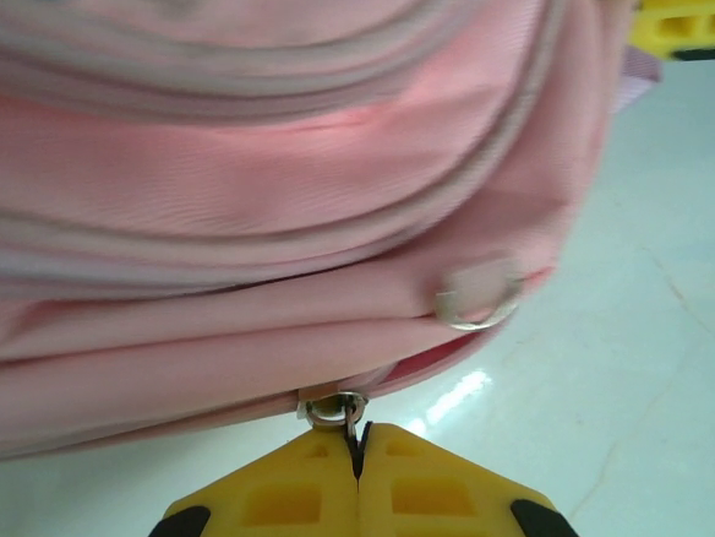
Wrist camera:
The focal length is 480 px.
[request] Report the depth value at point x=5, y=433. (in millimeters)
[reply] Approximately 76 millimeters.
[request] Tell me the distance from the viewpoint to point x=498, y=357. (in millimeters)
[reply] Approximately 182 millimeters.
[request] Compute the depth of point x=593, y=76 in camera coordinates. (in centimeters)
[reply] Approximately 11 centimeters.
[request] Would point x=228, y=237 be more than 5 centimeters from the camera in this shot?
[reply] Yep.
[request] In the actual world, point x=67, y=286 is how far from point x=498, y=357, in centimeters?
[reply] Approximately 15 centimeters.
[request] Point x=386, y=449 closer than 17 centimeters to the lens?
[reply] Yep.
